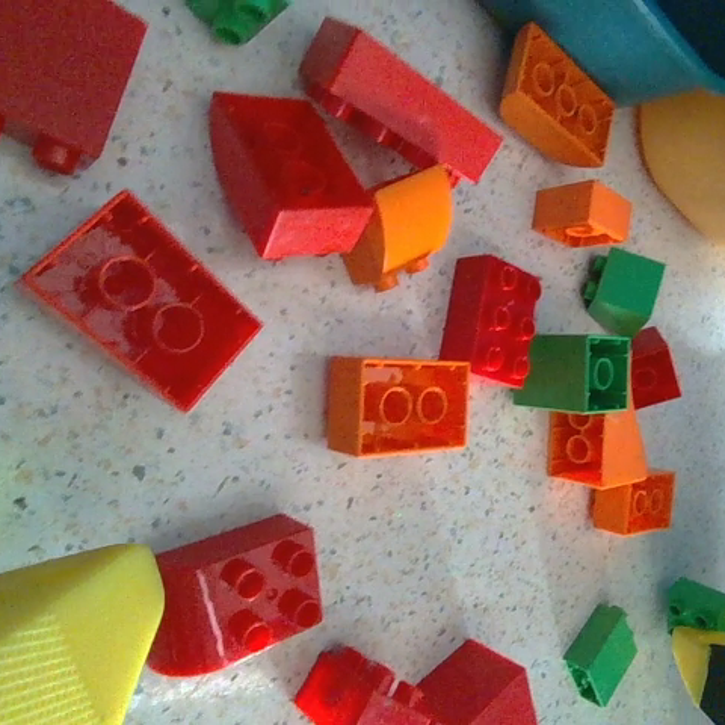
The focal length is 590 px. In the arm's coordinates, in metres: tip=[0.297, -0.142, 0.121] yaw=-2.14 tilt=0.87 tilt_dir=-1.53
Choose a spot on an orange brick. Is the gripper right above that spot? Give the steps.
Orange brick: at (552, 104)
Spot straight below the gripper: (191, 471)
Gap right in the image ≈ 0.138 m
Gap up in the image ≈ 0.138 m
Image right, in the arm's axes = (cos(yaw), sin(yaw)) = (cos(-2.14), sin(-2.14)) = (-0.539, -0.842)
Image up, in the arm's axes = (-sin(yaw), cos(yaw)) = (0.842, -0.539)
Move = gap right · image right + gap up · image up = 0.138 · (-0.539, -0.842) + 0.138 · (0.842, -0.539) = (0.042, -0.191) m
Target = tip + move = (0.297, -0.142) + (0.042, -0.191) = (0.339, -0.333) m
Length of the move = √(0.042² + (-0.191)²) = 0.196 m
Lined up (within 0.02 m)? 0.196 ≥ 0.02, so no
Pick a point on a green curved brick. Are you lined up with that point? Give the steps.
Green curved brick: at (236, 21)
Spot straight below the gripper: (191, 471)
Gap right in the image ≈ 0.007 m
Gap up in the image ≈ 0.128 m
Image right, in the arm's axes = (cos(yaw), sin(yaw)) = (cos(-2.14), sin(-2.14)) = (-0.539, -0.842)
Image up, in the arm's axes = (-sin(yaw), cos(yaw)) = (0.842, -0.539)
Move = gap right · image right + gap up · image up = 0.007 · (-0.539, -0.842) + 0.128 · (0.842, -0.539) = (0.104, -0.075) m
Target = tip + move = (0.297, -0.142) + (0.104, -0.075) = (0.401, -0.217) m
Length of the move = √(0.104² + (-0.075)²) = 0.128 m
Lined up (within 0.02 m)? 0.128 ≥ 0.02, so no
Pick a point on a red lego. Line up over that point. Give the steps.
Red lego: at (123, 280)
Spot straight below the gripper: (191, 471)
Gap right in the image ≈ -0.023 m
Gap up in the image ≈ 0.053 m
Image right, in the arm's axes = (cos(yaw), sin(yaw)) = (cos(-2.14), sin(-2.14)) = (-0.539, -0.842)
Image up, in the arm's axes = (-sin(yaw), cos(yaw)) = (0.842, -0.539)
Move = gap right · image right + gap up · image up = -0.023 · (-0.539, -0.842) + 0.053 · (0.842, -0.539) = (0.057, -0.009) m
Target = tip + move = (0.297, -0.142) + (0.057, -0.009) = (0.354, -0.151) m
Length of the move = √(0.057² + (-0.009)²) = 0.058 m
Lined up already (within 0.02 m)? 0.058 ≥ 0.02, so no
